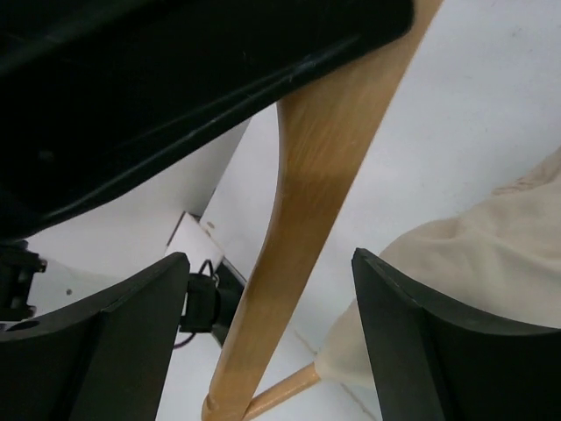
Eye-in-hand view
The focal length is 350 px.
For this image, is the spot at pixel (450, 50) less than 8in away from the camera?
no
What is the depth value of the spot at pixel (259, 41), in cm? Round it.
6cm
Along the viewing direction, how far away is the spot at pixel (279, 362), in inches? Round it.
20in
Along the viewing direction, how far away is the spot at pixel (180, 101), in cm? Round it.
6cm
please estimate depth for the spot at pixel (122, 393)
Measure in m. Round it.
0.09m
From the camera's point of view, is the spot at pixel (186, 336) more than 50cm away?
yes
